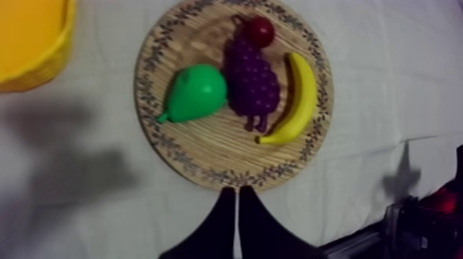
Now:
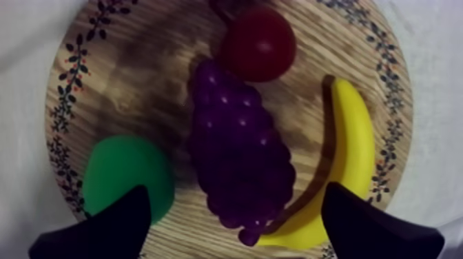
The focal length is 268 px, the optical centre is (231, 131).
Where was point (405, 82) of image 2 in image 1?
[324, 56]
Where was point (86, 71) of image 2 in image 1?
[171, 39]
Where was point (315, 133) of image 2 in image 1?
[283, 80]
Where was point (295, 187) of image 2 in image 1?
[278, 109]
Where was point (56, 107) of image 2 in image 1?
[148, 57]
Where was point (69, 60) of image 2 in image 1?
[161, 32]
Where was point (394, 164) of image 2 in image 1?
[327, 98]
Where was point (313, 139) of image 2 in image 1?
[282, 83]
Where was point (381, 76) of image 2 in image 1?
[311, 53]
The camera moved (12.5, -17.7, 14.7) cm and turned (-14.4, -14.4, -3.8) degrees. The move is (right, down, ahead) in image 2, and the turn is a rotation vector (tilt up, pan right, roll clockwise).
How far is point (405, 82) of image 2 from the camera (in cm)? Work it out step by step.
In image 1: (324, 56)
Lens distortion: too large to triangulate
Depth by eye: about 19.6 cm
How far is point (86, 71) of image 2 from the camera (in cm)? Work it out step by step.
In image 1: (171, 39)
Lens distortion: too large to triangulate
Depth by eye: about 18.0 cm
